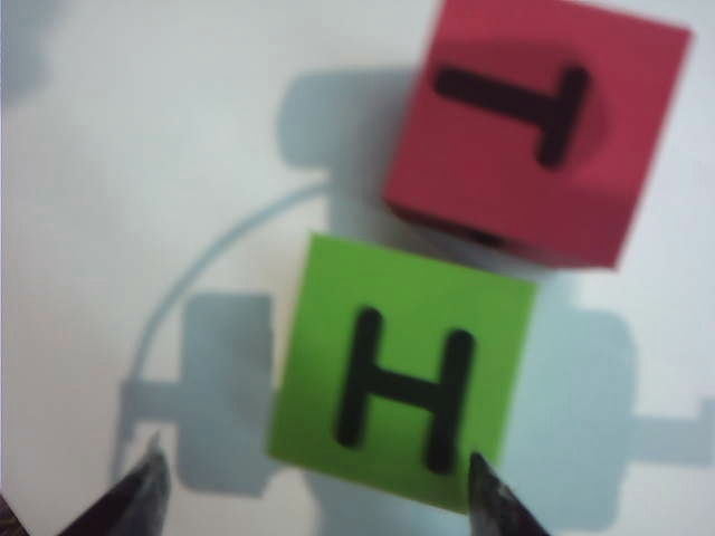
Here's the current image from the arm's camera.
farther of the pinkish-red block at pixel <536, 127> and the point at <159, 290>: The point at <159, 290>
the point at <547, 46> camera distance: 106 mm
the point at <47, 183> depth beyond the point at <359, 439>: 65 mm
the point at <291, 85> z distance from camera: 165 mm
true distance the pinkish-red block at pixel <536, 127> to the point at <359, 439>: 78 mm
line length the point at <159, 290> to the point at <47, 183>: 56 mm
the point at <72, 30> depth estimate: 177 mm
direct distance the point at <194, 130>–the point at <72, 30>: 58 mm
